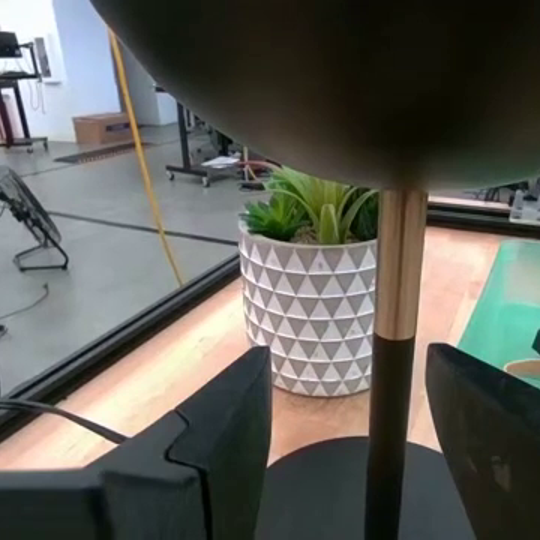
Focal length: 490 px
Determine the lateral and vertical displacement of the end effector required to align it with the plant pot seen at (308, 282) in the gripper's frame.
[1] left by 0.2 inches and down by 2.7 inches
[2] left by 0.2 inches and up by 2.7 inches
[1] left by 0.2 inches and down by 2.7 inches
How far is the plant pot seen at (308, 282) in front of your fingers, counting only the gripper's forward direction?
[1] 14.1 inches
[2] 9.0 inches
[2] 9.0 inches
